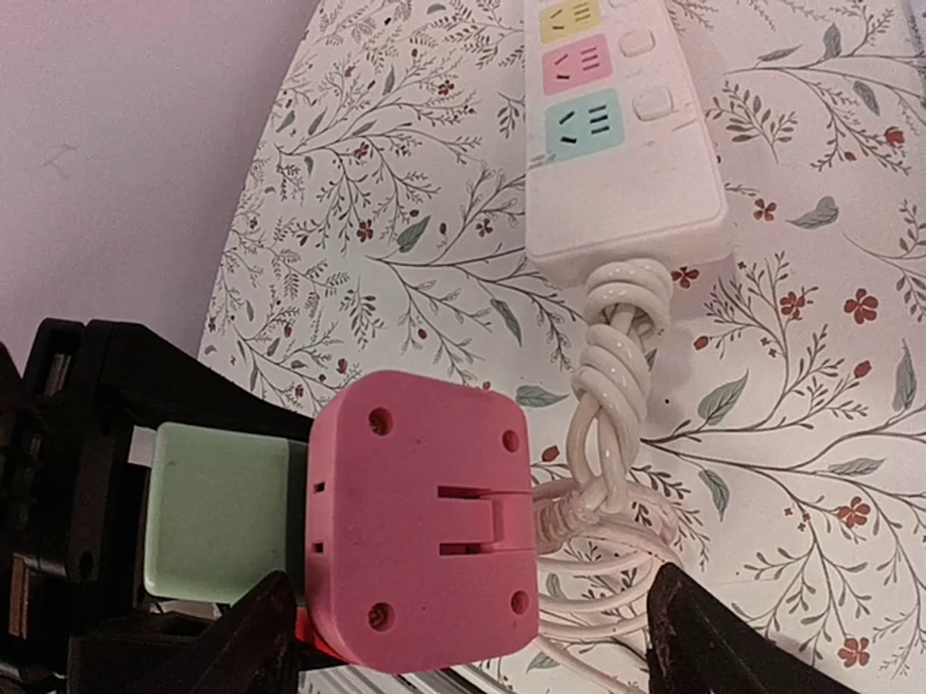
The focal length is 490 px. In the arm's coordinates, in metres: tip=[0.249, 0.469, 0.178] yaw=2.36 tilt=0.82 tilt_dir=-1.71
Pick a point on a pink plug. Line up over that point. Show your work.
Pink plug: pixel (423, 557)
Where the gripper would land: (486, 591)
Offset right in the picture ≈ -0.007 m
Offset up in the picture ≈ 0.010 m
Picture right, in the arm's axes = (cos(yaw), sin(yaw)) = (cos(2.36), sin(2.36)) = (-0.710, 0.704)
Picture up, in the arm's axes = (-sin(yaw), cos(yaw)) = (-0.704, -0.710)
Move = offset right × picture right + offset up × picture up = -0.007 × (-0.710, 0.704) + 0.010 × (-0.704, -0.710) = (-0.002, -0.012) m
Target = tip + move = (0.249, 0.469) + (-0.002, -0.012) = (0.247, 0.457) m
Length of the move = √((-0.002)² + (-0.012)²) = 0.012 m
Already lined up (within 0.02 m)? 0.012 < 0.02, so yes
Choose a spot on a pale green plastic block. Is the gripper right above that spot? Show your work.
Pale green plastic block: pixel (226, 498)
Where the gripper would land: (486, 591)
Offset right in the picture ≈ -0.045 m
Offset up in the picture ≈ 0.020 m
Picture right, in the arm's axes = (cos(yaw), sin(yaw)) = (cos(2.36), sin(2.36)) = (-0.710, 0.704)
Picture up, in the arm's axes = (-sin(yaw), cos(yaw)) = (-0.704, -0.710)
Move = offset right × picture right + offset up × picture up = -0.045 × (-0.710, 0.704) + 0.020 × (-0.704, -0.710) = (0.018, -0.046) m
Target = tip + move = (0.249, 0.469) + (0.018, -0.046) = (0.267, 0.423) m
Length of the move = √(0.018² + (-0.046)²) = 0.049 m
Lined up (within 0.02 m)? 0.049 ≥ 0.02, so no
